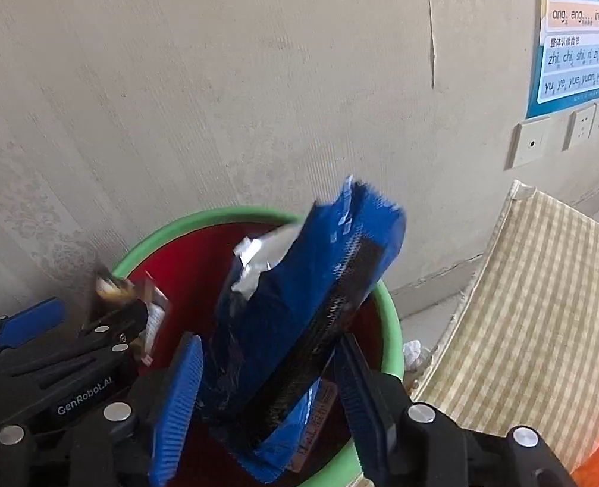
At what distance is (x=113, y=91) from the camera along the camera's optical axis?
0.895 ft

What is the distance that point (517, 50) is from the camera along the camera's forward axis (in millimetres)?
375

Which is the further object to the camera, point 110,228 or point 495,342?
point 110,228

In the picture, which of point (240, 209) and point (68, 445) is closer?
point (68, 445)

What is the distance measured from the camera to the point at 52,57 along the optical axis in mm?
226

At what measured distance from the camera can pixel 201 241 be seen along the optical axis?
314mm

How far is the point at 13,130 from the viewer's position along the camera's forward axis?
25.1 centimetres

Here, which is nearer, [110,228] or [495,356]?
[495,356]

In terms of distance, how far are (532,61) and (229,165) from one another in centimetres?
44.5

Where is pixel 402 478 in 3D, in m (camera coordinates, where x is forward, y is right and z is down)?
(0.063, 0.023, 0.048)

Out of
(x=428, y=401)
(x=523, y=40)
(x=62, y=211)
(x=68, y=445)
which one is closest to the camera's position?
(x=68, y=445)

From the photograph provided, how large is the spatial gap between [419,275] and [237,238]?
45.1 cm

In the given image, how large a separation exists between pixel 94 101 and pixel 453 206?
51.7 cm

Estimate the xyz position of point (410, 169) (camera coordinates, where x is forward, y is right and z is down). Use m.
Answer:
(0.464, 0.147, -0.097)

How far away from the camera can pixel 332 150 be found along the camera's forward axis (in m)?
0.403

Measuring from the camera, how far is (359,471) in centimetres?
16.7

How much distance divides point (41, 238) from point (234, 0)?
324 mm

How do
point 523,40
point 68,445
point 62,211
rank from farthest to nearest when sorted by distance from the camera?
point 523,40 → point 62,211 → point 68,445

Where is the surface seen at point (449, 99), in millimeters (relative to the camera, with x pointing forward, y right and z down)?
(403, 189, -178)

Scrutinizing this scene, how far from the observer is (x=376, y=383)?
0.089 meters

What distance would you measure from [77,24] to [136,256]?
208mm

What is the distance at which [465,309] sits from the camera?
24.3cm

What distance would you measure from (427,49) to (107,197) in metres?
0.381
